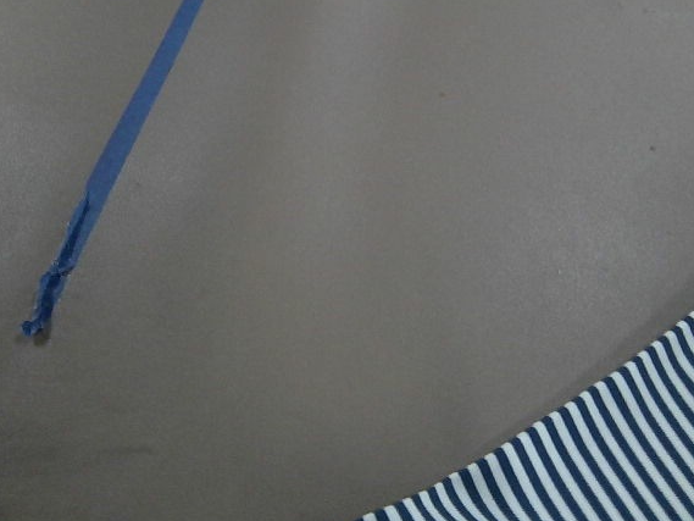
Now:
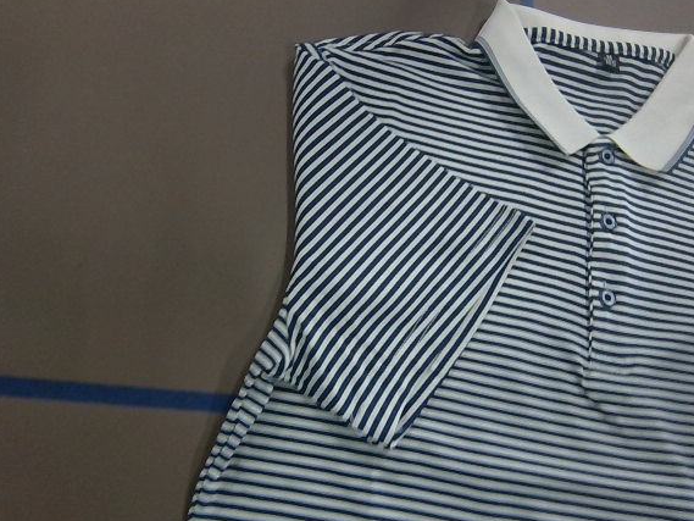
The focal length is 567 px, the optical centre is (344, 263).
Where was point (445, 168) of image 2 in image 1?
out of view
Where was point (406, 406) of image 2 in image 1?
out of view
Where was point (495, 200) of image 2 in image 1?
out of view
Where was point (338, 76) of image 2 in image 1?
out of view
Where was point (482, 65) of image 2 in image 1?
out of view
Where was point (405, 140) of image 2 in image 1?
out of view
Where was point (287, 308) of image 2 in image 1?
out of view
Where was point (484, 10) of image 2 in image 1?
out of view
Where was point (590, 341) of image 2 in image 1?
out of view
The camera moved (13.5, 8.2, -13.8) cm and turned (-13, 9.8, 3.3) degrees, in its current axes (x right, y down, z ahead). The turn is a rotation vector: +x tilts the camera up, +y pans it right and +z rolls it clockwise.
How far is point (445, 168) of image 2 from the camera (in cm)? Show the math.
Same point in image 1: out of view, so can't triangulate
Depth by eye ≈ 35.8 cm
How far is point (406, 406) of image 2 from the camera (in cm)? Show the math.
Same point in image 1: out of view, so can't triangulate
Depth by eye ≈ 30.3 cm
